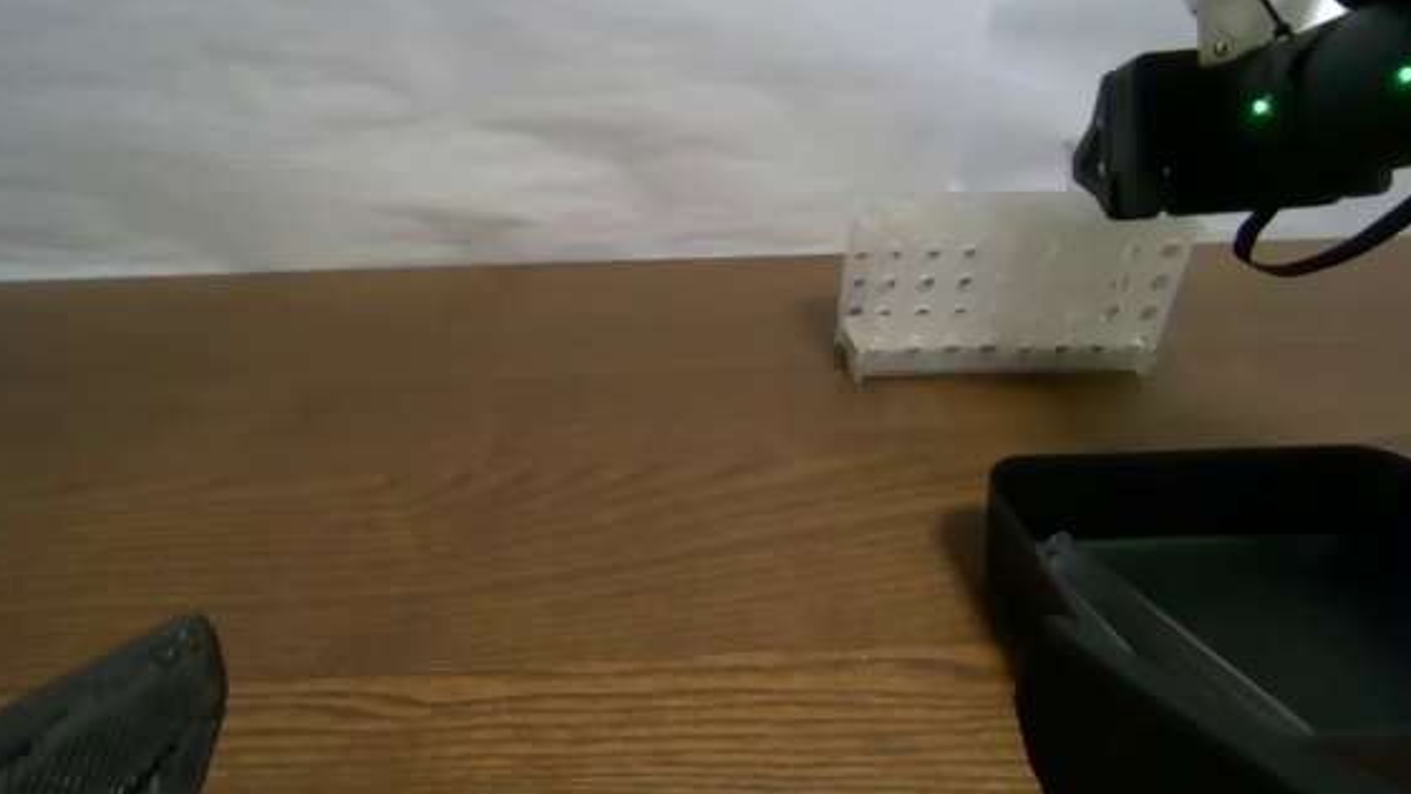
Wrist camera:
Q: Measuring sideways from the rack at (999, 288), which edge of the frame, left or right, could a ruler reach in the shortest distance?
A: right
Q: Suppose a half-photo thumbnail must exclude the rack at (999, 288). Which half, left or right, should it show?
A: left
